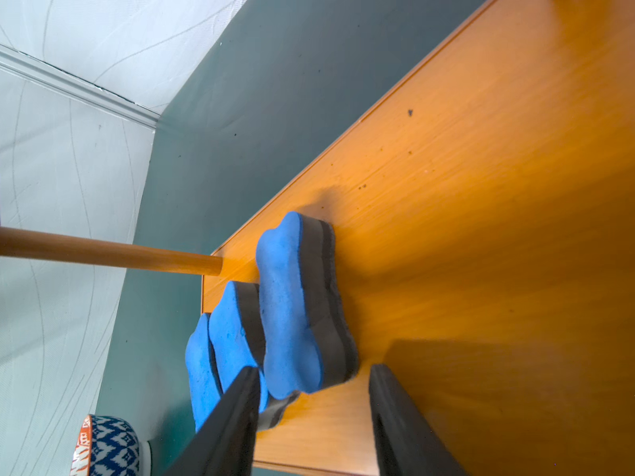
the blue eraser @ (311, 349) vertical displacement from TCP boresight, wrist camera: Up 0.5 cm.
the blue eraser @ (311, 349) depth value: 10.2 cm.
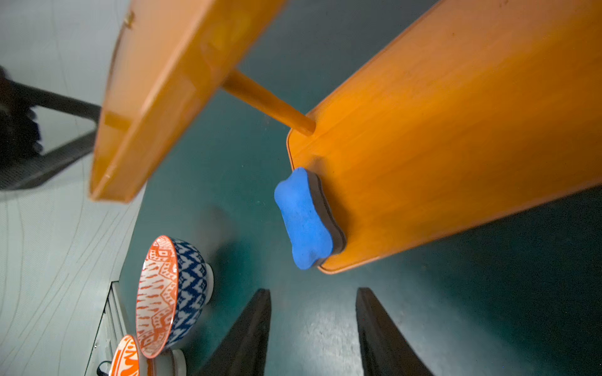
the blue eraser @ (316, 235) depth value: 15.4 cm.
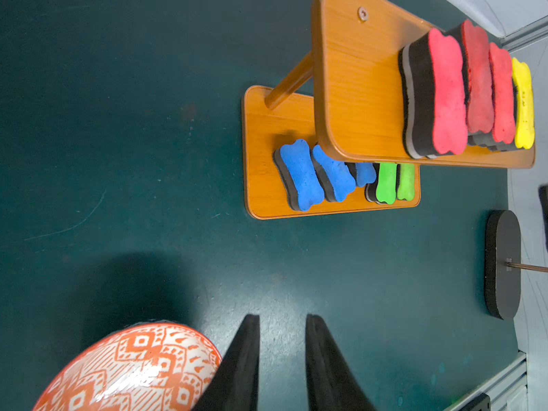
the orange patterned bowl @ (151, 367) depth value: 19.3 cm.
